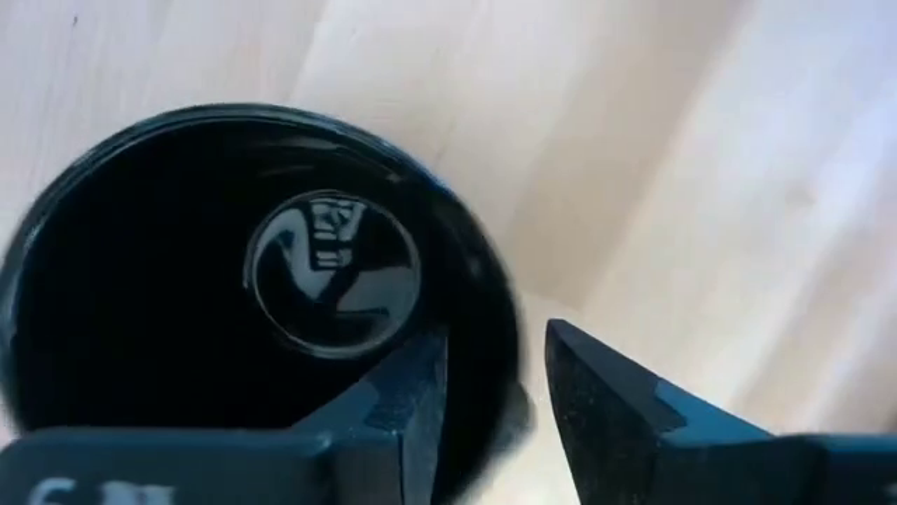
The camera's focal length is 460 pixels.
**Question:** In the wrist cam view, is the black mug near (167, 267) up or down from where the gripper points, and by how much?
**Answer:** 0.4 centimetres up

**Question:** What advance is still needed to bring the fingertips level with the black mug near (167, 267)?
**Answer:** 3.5 centimetres

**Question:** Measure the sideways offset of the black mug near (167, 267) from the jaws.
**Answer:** 10.0 centimetres left

